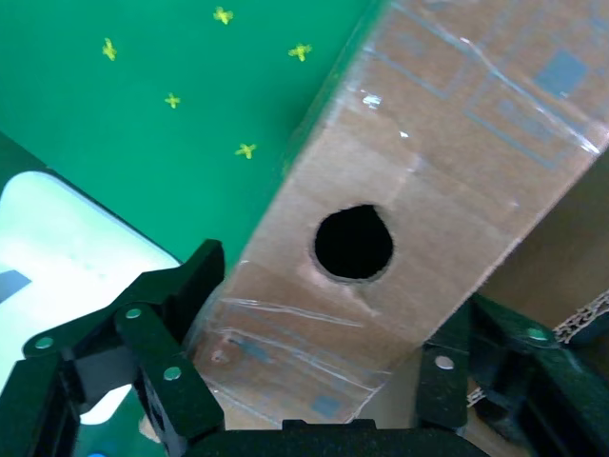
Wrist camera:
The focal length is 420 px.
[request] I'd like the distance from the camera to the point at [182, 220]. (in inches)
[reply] 14.8
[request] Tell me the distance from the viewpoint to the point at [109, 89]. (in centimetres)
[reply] 32.9
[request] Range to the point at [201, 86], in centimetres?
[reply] 32.0
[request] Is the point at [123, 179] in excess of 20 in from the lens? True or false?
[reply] false
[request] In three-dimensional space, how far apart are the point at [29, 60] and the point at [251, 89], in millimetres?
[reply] 188
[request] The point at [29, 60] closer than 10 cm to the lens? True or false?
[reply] false
